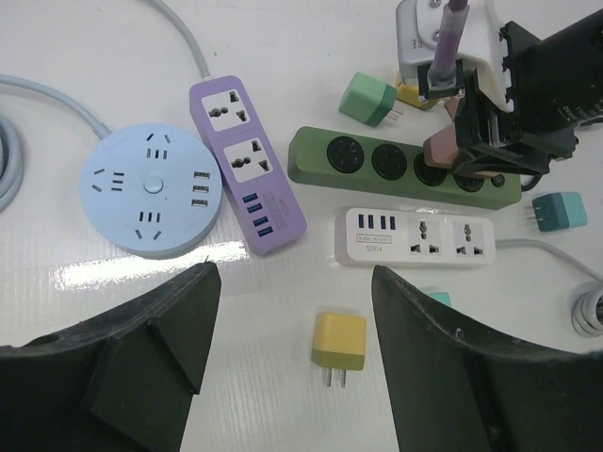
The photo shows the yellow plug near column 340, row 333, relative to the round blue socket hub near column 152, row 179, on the right.
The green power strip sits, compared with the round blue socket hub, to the right in the photo.
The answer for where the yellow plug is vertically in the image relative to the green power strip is down.
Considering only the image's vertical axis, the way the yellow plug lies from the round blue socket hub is down.
